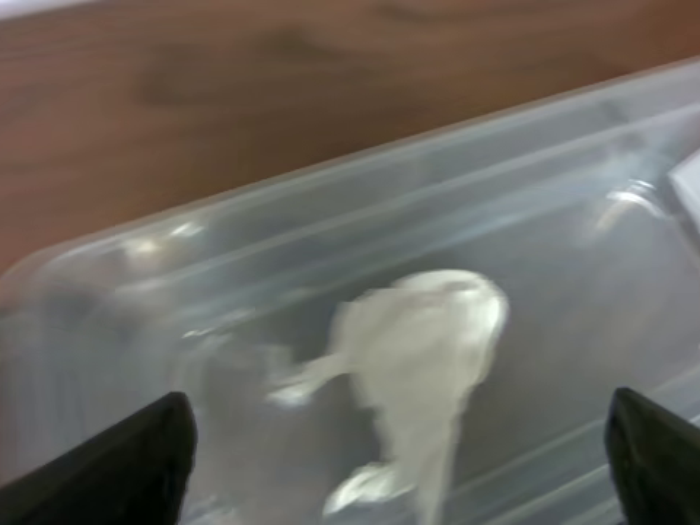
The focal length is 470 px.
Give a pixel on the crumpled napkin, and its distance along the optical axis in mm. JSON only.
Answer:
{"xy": [417, 350], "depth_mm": 227}

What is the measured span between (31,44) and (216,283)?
0.728ft

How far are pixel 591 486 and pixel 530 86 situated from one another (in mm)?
245

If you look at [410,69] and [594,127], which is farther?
[410,69]

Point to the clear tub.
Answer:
[120,315]

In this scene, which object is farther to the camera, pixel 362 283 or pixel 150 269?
pixel 362 283

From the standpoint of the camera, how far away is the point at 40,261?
150mm

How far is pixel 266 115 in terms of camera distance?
296 mm

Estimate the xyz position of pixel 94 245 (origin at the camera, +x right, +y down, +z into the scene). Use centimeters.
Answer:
(-7.8, -0.5, 15.1)

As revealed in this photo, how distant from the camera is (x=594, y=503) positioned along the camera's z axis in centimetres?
21.3

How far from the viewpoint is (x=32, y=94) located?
0.980 ft

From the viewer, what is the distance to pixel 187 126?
0.957ft

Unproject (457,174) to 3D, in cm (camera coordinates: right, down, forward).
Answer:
(4.5, -3.7, 19.4)

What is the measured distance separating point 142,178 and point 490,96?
22.1 centimetres

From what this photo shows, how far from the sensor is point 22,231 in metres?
0.27

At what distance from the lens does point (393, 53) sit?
317mm

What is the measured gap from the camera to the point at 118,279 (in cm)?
16.6

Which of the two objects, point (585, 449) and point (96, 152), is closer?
point (585, 449)

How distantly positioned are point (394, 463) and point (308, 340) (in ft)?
0.23
